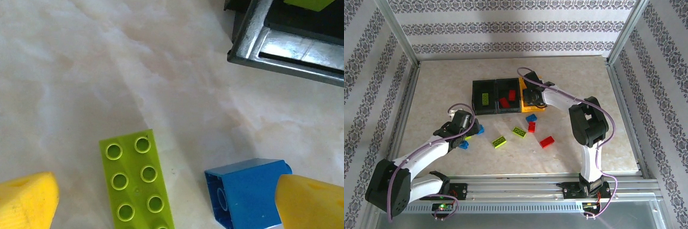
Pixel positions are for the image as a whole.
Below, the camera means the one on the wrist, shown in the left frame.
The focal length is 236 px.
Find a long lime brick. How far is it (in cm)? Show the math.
Pixel: (136, 190)
Opposite edges: (109, 197), (165, 184)
Apparent size = √((165 − 109)² + (197 − 184)²) = 57 px
Actual size ≈ 3.0 cm
Depth = focal length × actual size / apparent size = 236 × 3.0 / 57 = 12.4 cm
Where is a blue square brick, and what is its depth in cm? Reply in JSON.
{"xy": [246, 196], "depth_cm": 12.4}
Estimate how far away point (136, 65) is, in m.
0.164
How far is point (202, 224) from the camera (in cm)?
14.7
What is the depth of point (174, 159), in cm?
15.4
